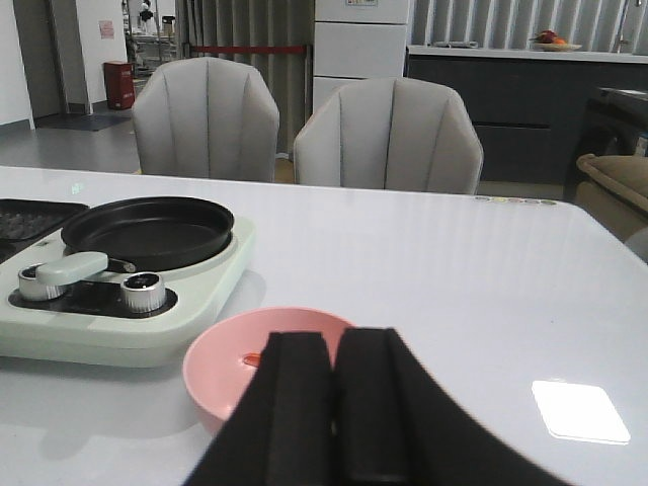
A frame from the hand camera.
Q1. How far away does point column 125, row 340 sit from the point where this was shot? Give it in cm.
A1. 36.5 cm

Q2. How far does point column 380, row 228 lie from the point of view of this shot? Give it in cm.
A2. 73.1 cm

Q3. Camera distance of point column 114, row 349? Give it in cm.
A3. 36.9 cm

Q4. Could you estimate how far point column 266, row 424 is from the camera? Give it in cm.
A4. 7.7 cm

